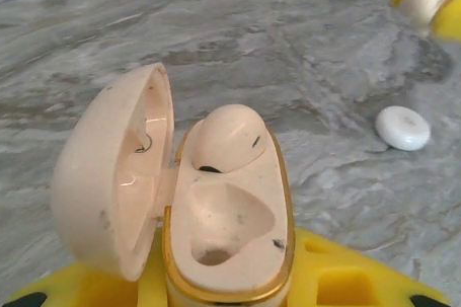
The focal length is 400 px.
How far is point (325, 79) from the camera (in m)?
0.441
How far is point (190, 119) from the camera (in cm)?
37.0
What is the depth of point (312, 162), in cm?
34.7
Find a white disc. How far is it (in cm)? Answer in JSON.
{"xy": [402, 129], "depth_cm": 36.5}
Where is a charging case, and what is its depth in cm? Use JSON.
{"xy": [226, 231], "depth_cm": 7.0}
